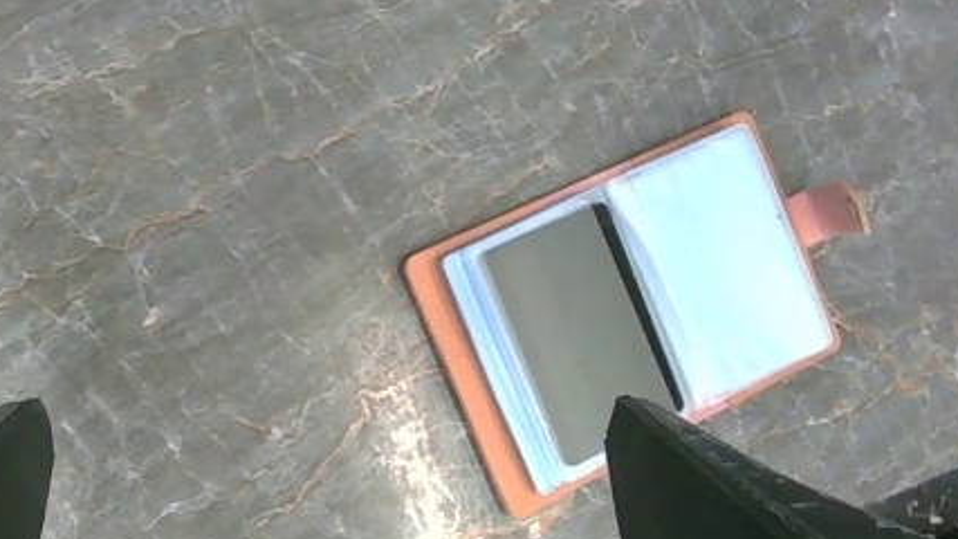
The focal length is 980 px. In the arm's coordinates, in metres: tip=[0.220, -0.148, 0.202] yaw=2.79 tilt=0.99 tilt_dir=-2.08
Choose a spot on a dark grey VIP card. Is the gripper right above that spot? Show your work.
Dark grey VIP card: pixel (559, 268)
Where the gripper would land: (208, 406)
Offset right in the image ≈ 0.127 m
Offset up in the image ≈ 0.050 m
Image right, in the arm's axes = (cos(yaw), sin(yaw)) = (cos(2.79), sin(2.79)) = (-0.939, 0.344)
Image up, in the arm's axes = (-sin(yaw), cos(yaw)) = (-0.344, -0.939)
Move = offset right · image right + offset up · image up = 0.127 · (-0.939, 0.344) + 0.050 · (-0.344, -0.939) = (-0.136, -0.003) m
Target = tip + move = (0.220, -0.148) + (-0.136, -0.003) = (0.084, -0.151) m
Distance to move = √((-0.136)² + (-0.003)²) = 0.136 m
Lined up (within 0.02 m)? 0.136 ≥ 0.02, so no
